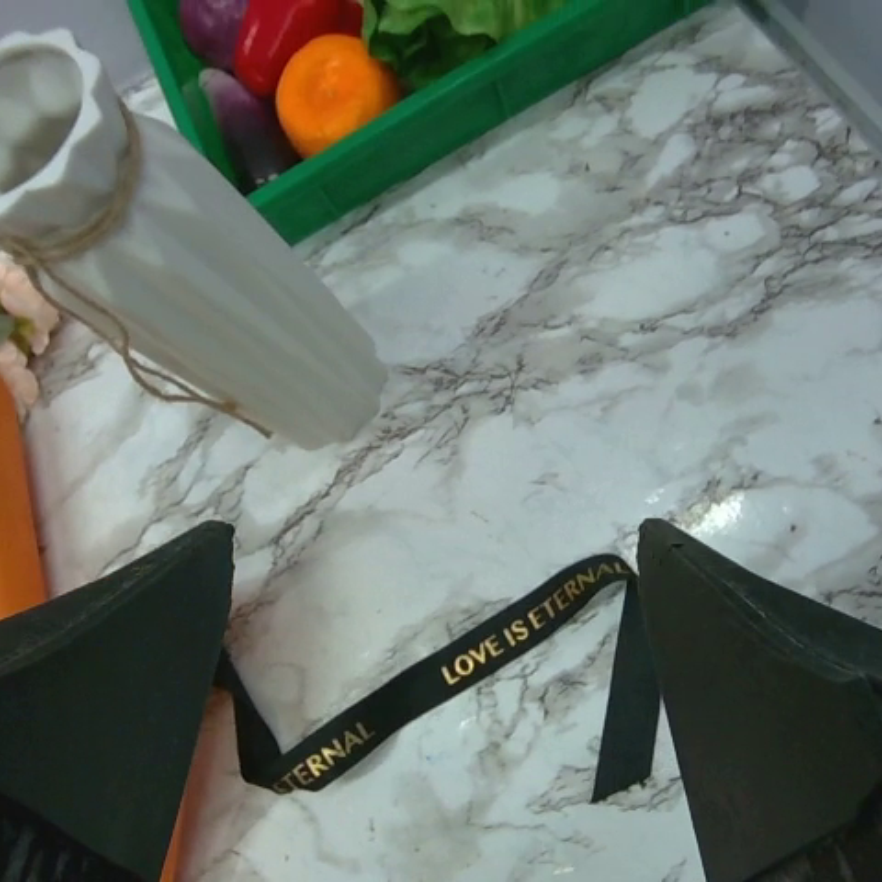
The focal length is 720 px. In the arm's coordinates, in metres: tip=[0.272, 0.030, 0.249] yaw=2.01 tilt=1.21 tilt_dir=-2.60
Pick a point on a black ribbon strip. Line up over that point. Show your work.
Black ribbon strip: pixel (526, 623)
Where the gripper would land: (577, 625)
Error right in the picture ≈ -0.026 m
Error up in the picture ≈ 0.001 m
Picture right, in the arm's axes = (cos(yaw), sin(yaw)) = (cos(2.01), sin(2.01)) = (-0.425, 0.905)
Picture up, in the arm's axes = (-sin(yaw), cos(yaw)) = (-0.905, -0.425)
Move = error right × picture right + error up × picture up = -0.026 × (-0.425, 0.905) + 0.001 × (-0.905, -0.425) = (0.010, -0.024) m
Target = tip + move = (0.272, 0.030) + (0.010, -0.024) = (0.282, 0.006) m
Length of the move = √(0.010² + (-0.024)²) = 0.026 m
Lined up before the move (within 0.02 m)? 0.026 ≥ 0.02, so no
